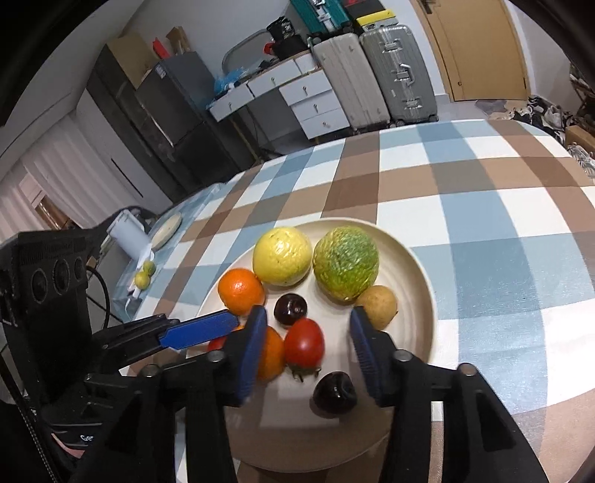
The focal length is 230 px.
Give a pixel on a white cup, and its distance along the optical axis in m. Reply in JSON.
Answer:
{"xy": [130, 236], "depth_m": 0.849}

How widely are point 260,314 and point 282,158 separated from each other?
417 mm

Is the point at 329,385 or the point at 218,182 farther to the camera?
the point at 218,182

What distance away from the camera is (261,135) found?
6.778ft

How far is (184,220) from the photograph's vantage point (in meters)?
0.82

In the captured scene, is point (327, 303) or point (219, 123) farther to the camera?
point (219, 123)

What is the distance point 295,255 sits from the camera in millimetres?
173

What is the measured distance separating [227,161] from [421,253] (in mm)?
2124

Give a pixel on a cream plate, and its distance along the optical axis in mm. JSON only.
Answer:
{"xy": [413, 260], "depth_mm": 132}

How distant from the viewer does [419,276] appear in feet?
0.41

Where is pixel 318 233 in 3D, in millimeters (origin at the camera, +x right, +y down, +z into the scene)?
(10, -21, 203)

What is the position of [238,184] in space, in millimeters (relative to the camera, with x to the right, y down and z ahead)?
(-154, -160, 471)

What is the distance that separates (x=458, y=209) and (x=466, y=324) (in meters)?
0.11

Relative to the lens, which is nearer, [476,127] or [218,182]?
[476,127]

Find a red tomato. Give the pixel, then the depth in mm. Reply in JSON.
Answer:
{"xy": [303, 344], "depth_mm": 126}

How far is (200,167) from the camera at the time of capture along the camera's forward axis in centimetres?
201.8

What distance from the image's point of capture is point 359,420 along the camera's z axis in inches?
4.09

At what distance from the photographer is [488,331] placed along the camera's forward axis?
0.10m

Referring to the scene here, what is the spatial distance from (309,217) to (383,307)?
0.16 meters

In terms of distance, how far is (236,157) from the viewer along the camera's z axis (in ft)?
6.28
